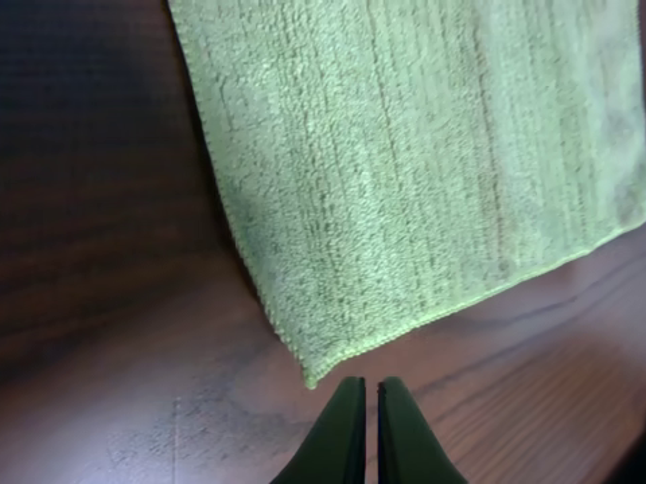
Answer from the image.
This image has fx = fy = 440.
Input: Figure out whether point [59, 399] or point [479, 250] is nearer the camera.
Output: Between point [59, 399] and point [479, 250], the nearer to the camera turns out to be point [59, 399].
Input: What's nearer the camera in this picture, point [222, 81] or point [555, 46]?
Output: Depth-wise, of point [222, 81] and point [555, 46], the nearer is point [222, 81].
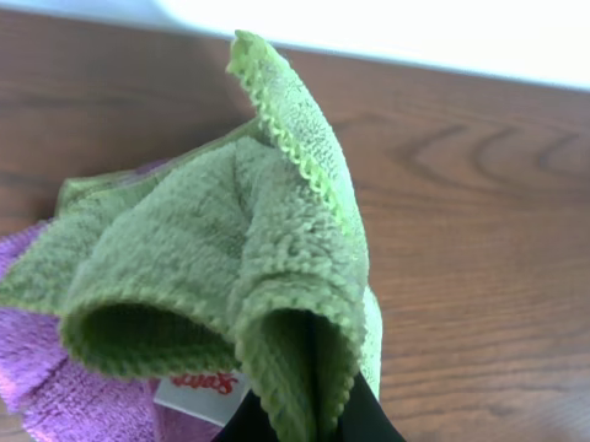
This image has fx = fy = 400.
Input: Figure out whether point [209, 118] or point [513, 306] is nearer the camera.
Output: Between point [209, 118] and point [513, 306], the nearer to the camera turns out to be point [209, 118].
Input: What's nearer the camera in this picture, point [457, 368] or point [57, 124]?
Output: Depth-wise, of point [457, 368] and point [57, 124], the nearer is point [57, 124].
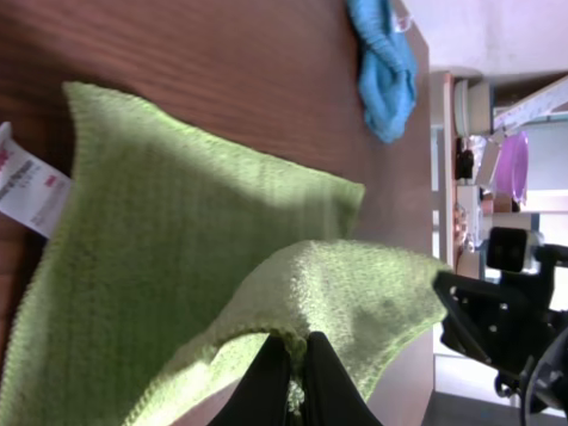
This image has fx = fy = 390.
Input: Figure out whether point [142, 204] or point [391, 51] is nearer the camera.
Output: Between point [142, 204] and point [391, 51], the nearer to the camera turns out to be point [142, 204].
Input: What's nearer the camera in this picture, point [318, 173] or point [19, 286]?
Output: Depth-wise, of point [318, 173] and point [19, 286], the nearer is point [19, 286].
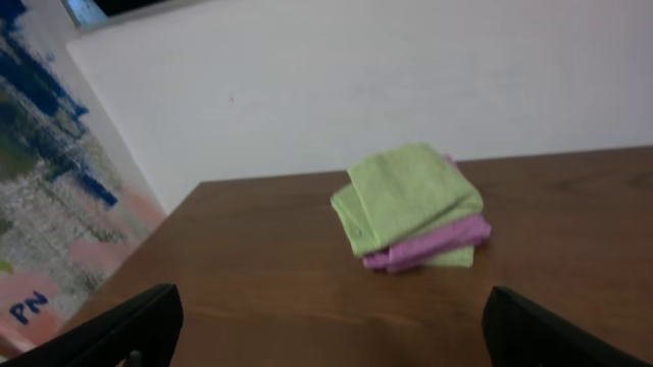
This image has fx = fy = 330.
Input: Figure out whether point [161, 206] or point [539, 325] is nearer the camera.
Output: Between point [161, 206] and point [539, 325], the nearer to the camera turns out to be point [539, 325].
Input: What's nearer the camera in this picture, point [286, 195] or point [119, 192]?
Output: Depth-wise, of point [286, 195] and point [119, 192], the nearer is point [286, 195].
